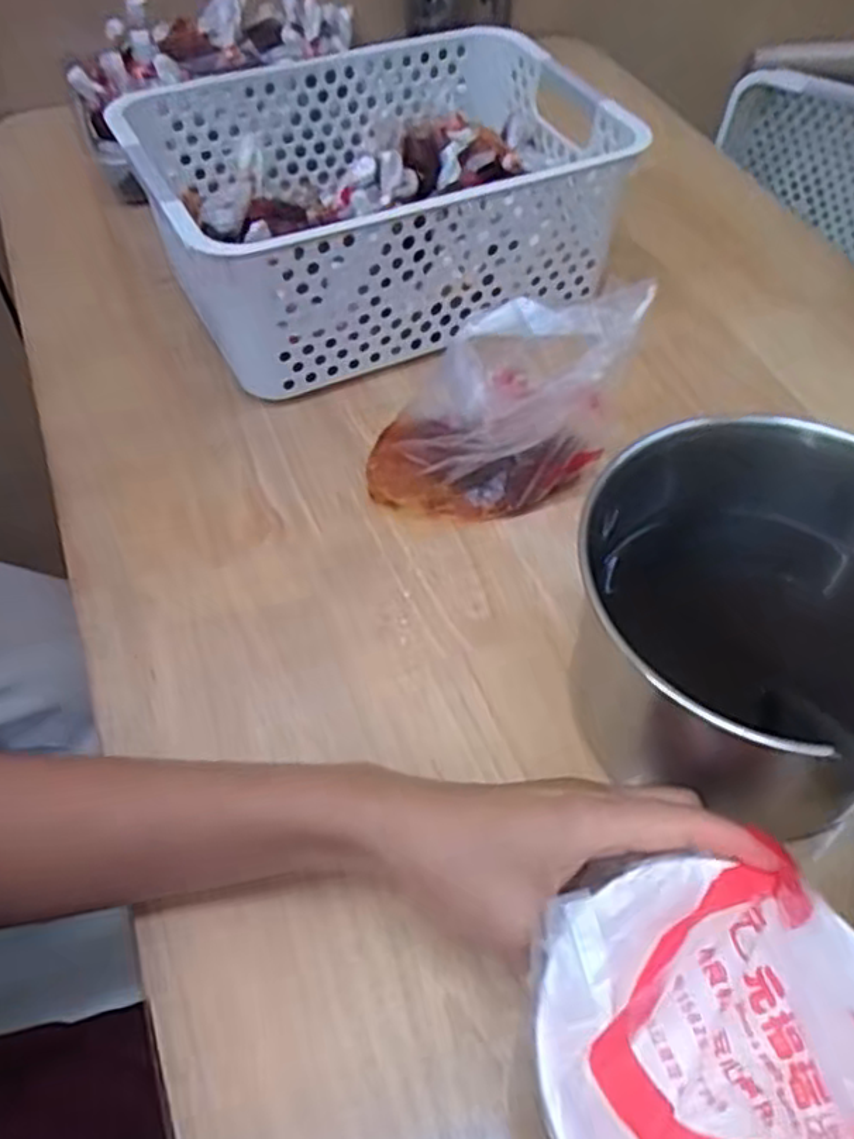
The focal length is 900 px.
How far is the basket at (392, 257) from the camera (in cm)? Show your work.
Endpoints: (175, 278), (642, 120)
Physical span ≈ 33.5 cm
Span in pixels = √((642 − 175)² + (278 − 120)²) = 493 px
Distance from the camera = focal length × physical span / span in pixels = 900 × 33.5 / 493 = 61.2 cm
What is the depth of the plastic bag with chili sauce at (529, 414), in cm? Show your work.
Endpoints: (616, 285), (436, 516)
Physical span ≈ 16.3 cm
Span in pixels = √((616 − 436)² + (516 − 285)²) = 293 px
Distance from the camera = focal length × physical span / span in pixels = 900 × 16.3 / 293 = 50.1 cm
